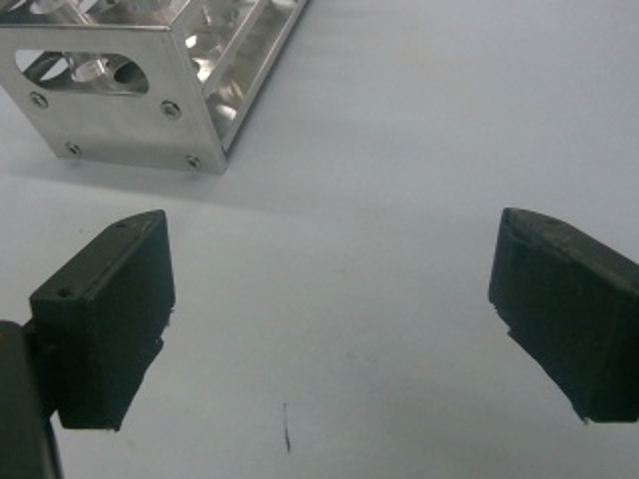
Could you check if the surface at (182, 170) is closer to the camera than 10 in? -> Yep
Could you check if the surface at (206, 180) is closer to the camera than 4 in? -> Nope
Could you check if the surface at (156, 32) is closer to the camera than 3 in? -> Nope
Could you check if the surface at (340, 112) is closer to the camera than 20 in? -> Yep
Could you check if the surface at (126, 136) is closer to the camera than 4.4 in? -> Nope
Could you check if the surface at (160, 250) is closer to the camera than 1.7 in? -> Nope
